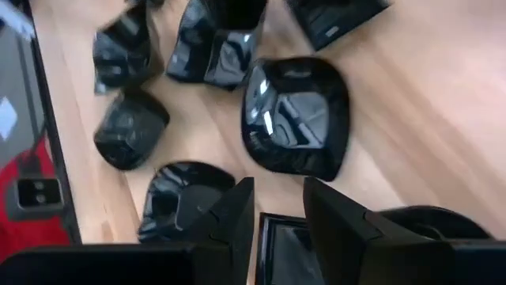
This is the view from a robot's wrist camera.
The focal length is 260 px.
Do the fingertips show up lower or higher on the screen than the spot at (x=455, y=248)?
higher
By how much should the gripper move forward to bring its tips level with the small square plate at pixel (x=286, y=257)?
4.6 centimetres
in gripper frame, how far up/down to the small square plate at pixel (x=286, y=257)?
8.4 centimetres down
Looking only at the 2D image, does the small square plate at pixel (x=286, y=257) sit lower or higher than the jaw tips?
lower
